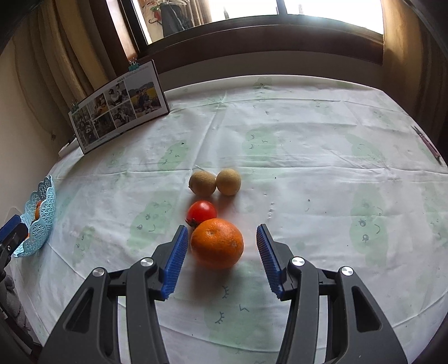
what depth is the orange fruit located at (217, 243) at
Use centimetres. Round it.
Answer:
11 centimetres
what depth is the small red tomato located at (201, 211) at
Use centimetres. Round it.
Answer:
14 centimetres
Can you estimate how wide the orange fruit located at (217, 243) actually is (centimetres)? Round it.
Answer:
4 centimetres
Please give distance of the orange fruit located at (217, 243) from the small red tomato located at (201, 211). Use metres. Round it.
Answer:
0.04 metres
